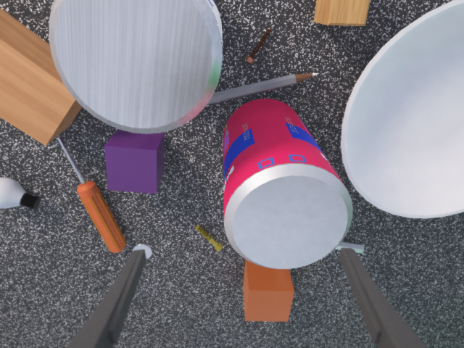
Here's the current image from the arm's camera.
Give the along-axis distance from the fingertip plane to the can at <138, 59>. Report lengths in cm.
4.7cm
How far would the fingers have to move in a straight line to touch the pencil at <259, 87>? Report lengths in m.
0.167m
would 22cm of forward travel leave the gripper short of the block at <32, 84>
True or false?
False
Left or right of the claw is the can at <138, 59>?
Left
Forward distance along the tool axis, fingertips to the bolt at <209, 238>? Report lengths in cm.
16.8cm
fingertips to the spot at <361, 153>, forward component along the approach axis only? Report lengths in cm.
16.3cm
